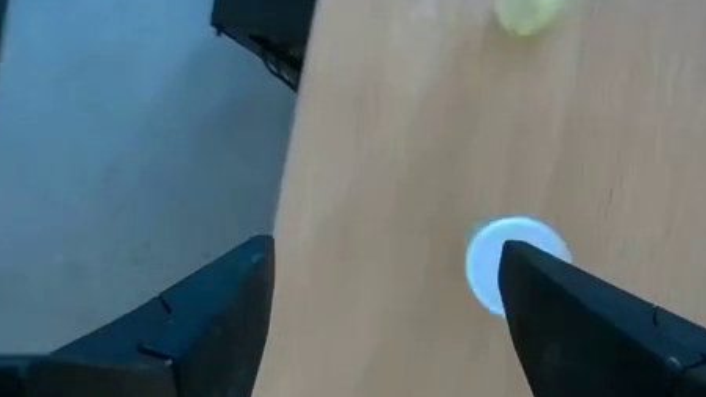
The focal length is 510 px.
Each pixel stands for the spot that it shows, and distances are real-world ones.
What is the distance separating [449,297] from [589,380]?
0.407ft

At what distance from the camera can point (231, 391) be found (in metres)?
0.079

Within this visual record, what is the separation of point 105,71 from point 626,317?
4.743ft

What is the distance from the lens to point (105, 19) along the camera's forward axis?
129.7cm

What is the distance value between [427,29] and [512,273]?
0.419 ft

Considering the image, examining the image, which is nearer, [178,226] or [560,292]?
[560,292]

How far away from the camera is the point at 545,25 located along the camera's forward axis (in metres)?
0.184

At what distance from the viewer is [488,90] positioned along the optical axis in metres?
0.194

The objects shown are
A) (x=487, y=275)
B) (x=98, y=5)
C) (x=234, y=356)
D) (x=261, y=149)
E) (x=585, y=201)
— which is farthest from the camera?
(x=98, y=5)

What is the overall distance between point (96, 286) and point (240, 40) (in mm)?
854

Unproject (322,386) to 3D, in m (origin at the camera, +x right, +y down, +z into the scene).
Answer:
(-0.013, 0.076, 0.209)

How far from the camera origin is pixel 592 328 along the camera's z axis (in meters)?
0.074

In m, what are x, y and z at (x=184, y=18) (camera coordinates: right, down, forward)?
(-0.425, -0.454, 1.245)

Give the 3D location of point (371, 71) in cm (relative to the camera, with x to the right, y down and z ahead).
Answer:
(0.7, -5.1, 20.2)

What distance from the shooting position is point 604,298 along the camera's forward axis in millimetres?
77

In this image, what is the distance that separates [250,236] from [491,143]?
1.068 meters

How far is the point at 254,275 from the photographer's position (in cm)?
8.7

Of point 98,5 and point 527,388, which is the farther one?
point 98,5

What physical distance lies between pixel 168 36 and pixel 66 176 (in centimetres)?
46.1

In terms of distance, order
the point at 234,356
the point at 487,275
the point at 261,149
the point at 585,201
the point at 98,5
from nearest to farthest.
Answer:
the point at 234,356 < the point at 487,275 < the point at 585,201 < the point at 261,149 < the point at 98,5

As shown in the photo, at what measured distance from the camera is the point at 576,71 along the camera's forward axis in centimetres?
18.8

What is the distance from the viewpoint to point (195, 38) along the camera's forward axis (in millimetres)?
1239

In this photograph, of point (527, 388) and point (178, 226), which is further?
point (178, 226)
